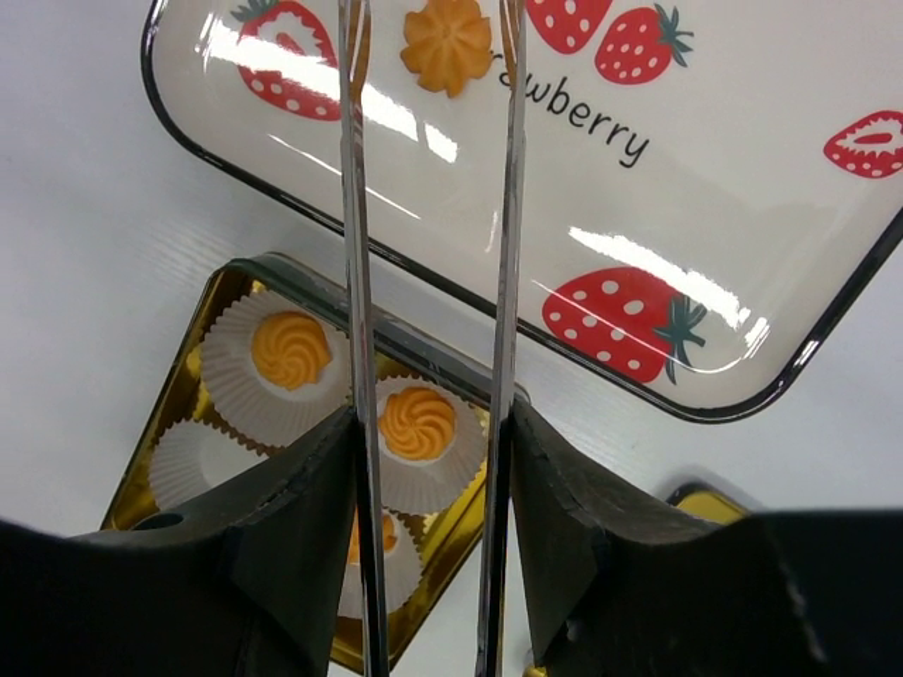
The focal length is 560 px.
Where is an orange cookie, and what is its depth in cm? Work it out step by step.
Location: (446, 35)
Edges: (405, 48), (490, 48)
Apparent span = 490 − 405 = 85 px
True span ≈ 4.0 cm
Depth = focal length × true span / apparent span = 560 × 4.0 / 85 = 26.4 cm
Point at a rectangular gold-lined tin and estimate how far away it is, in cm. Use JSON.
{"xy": [446, 536], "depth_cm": 30.8}
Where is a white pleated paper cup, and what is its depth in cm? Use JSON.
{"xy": [268, 412], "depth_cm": 29.8}
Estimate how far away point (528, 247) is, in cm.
28.4
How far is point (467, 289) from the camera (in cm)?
29.0
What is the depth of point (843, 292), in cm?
27.1
